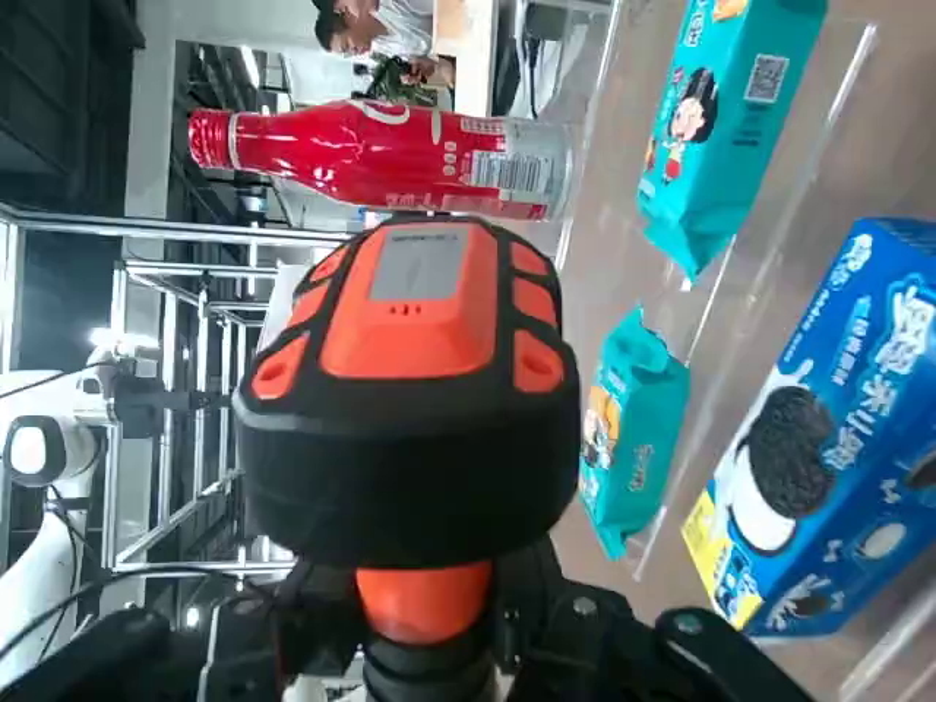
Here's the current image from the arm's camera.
> From the camera's view, to catch the Coca-Cola bottle at x=361, y=152 before it topples sideways into the blue packet at x=742, y=50, put the support on its right or left side?
right
> Counting the blue packet at x=742, y=50 and the Coca-Cola bottle at x=361, y=152, how many lie further right in the image than the Coca-Cola bottle at x=361, y=152: one or none?
one
